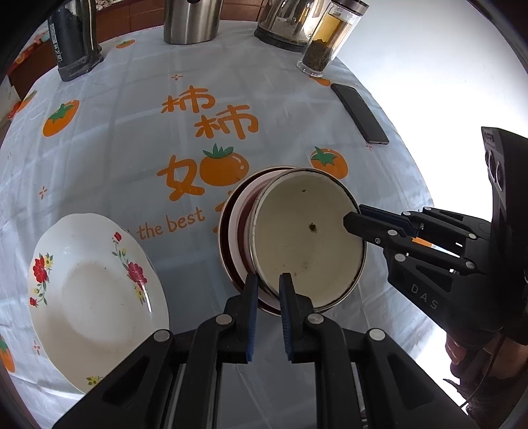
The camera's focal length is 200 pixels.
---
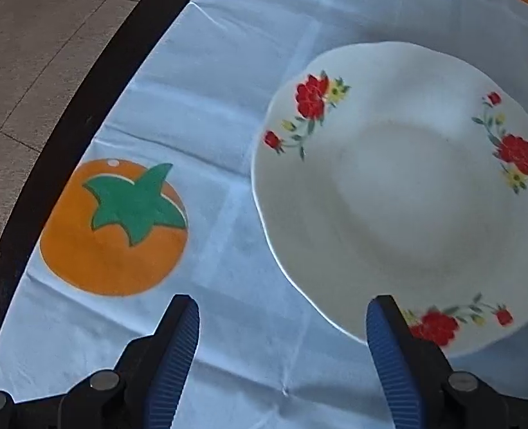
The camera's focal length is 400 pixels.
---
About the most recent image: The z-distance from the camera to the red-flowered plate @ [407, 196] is 8 in.
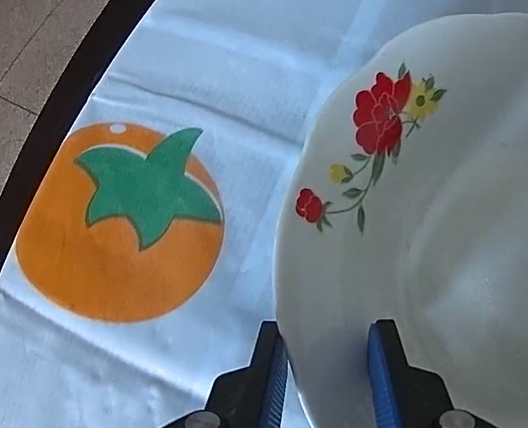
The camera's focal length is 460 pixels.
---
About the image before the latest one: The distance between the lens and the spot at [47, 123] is 49 in.
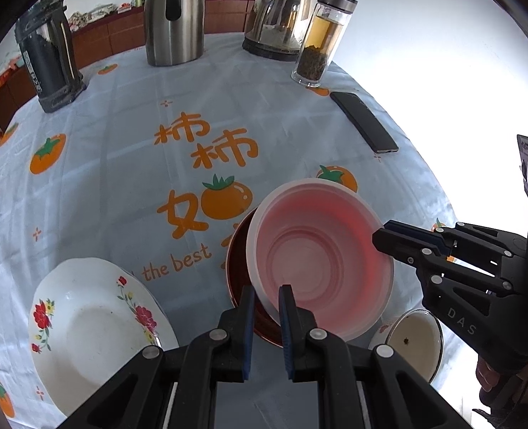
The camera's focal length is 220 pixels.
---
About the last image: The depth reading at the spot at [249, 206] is 10 in.
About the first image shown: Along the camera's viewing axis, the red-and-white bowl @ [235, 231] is 6 in out.
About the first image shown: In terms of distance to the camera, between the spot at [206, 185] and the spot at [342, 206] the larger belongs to the spot at [206, 185].
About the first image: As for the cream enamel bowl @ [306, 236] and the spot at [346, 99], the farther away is the spot at [346, 99].
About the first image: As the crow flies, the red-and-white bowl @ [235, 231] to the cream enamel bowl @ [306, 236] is 3 in.
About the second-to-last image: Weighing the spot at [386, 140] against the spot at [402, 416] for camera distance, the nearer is the spot at [402, 416].
